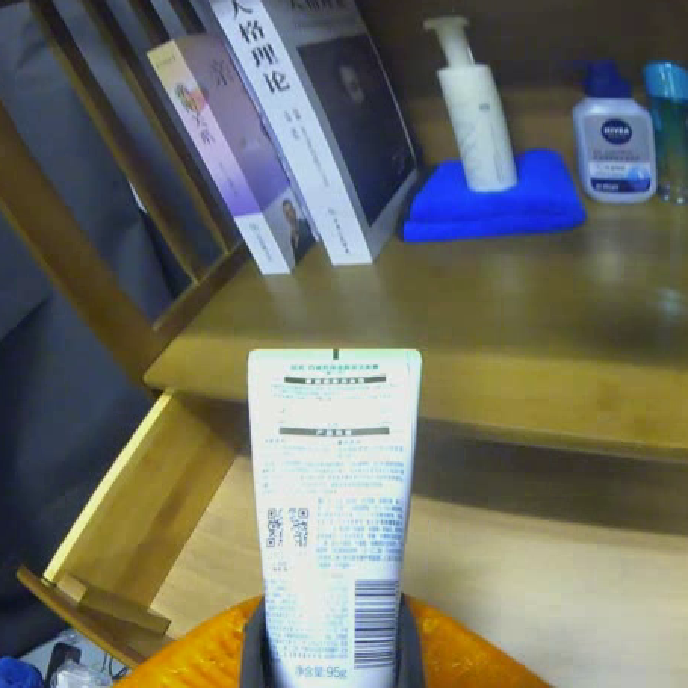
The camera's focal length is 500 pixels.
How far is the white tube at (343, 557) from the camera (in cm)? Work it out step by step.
Physical size ≈ 3.3 cm
Edge pixels: (260, 557), (402, 557)
Size in pixels = 402 - 260 = 142 px
Depth = focal length · physical size / size in pixels = 500 · 3.3 / 142 = 11.6 cm
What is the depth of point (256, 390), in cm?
10.4
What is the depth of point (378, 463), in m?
0.105
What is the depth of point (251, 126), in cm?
30.5
